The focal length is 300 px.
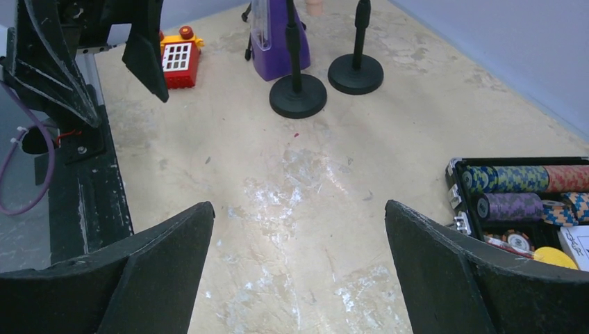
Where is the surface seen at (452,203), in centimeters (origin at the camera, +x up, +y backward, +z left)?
(-4.6, -42.5, -21.6)

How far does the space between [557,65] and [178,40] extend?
2.333ft

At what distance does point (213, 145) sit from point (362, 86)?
0.972 ft

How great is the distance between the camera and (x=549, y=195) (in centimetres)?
41.6

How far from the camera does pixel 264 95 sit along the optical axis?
1.938 feet

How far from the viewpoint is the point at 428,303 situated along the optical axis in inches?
3.80

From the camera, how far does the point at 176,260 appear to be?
0.106 metres

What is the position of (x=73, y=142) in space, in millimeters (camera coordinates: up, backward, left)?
(52, -536, 406)

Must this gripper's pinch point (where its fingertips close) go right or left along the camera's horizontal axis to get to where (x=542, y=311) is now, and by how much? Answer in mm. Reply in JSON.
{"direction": "right", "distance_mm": 44}

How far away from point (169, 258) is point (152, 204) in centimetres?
41.5

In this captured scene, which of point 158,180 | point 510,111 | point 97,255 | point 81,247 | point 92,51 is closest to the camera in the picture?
point 97,255

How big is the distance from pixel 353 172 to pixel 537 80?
0.389 metres

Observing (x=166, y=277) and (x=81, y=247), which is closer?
(x=166, y=277)

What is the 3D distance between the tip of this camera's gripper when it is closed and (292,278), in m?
0.275

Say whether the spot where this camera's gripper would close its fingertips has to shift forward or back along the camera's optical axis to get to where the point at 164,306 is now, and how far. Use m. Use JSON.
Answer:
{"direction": "back", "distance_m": 0.050}

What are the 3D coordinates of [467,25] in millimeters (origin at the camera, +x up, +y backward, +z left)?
(308, -631, -353)

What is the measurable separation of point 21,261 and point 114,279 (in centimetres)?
50.4

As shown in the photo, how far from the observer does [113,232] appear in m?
0.444

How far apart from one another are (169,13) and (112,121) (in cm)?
36.4

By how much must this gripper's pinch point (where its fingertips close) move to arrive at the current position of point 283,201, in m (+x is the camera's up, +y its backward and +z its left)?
(-0.020, -0.314, 0.024)

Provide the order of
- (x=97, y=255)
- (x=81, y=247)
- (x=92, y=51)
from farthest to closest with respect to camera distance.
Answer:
(x=81, y=247)
(x=92, y=51)
(x=97, y=255)

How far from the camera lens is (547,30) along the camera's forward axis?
1.645ft

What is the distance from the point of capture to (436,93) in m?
0.570

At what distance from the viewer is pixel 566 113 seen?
0.517 meters

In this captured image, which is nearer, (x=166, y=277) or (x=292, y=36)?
(x=166, y=277)

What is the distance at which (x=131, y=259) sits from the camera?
0.081 meters

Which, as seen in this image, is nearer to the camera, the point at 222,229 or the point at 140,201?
the point at 222,229
